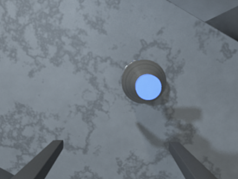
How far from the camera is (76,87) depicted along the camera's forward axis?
1.170 ft

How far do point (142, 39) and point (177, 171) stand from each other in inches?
12.49

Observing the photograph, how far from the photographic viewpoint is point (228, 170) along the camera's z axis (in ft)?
1.246

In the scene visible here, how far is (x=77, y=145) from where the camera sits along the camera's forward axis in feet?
1.254

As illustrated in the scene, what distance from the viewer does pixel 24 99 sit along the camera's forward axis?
36.6 centimetres

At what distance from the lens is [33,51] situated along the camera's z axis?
345 mm

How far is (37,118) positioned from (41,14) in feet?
0.764

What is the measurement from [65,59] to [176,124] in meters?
0.289

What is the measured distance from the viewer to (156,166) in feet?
1.263

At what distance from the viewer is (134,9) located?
12.73 inches

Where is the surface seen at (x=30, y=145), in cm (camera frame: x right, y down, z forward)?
(-22.0, 13.9, 38.7)

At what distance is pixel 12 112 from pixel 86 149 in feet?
0.658

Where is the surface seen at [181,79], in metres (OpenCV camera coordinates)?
(0.136, -0.022, 0.345)

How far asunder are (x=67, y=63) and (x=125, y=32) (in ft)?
0.467

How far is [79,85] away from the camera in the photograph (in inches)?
13.99

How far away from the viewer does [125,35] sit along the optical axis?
1.092ft

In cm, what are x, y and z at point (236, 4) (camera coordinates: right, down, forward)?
(56.6, -41.3, 77.9)
